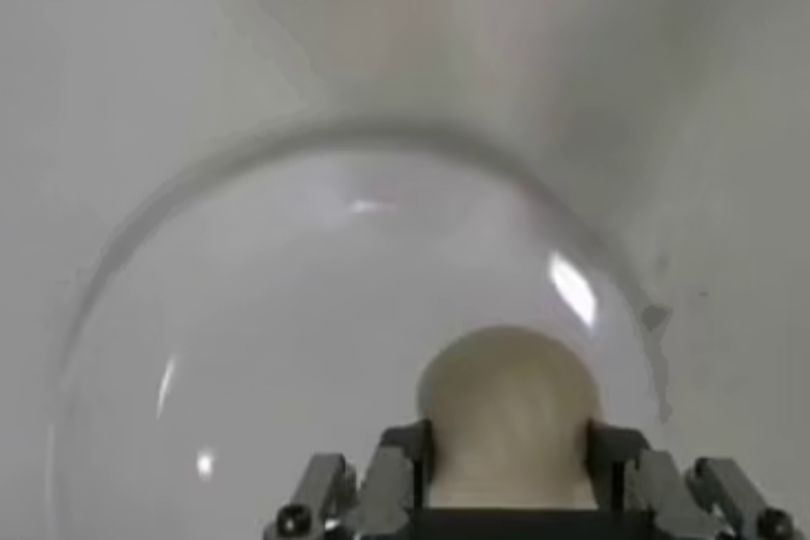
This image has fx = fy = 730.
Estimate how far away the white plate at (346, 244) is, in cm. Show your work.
Physical size ≈ 31.5 cm
Opposite edges: (52, 502), (576, 223)
Size in pixels = √((576 - 52)² + (502 - 223)²) = 594 px
Depth = focal length · physical size / size in pixels = 730 · 31.5 / 594 = 38.7 cm
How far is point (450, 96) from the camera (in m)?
0.417
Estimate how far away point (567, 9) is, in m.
0.432
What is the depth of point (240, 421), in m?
0.384
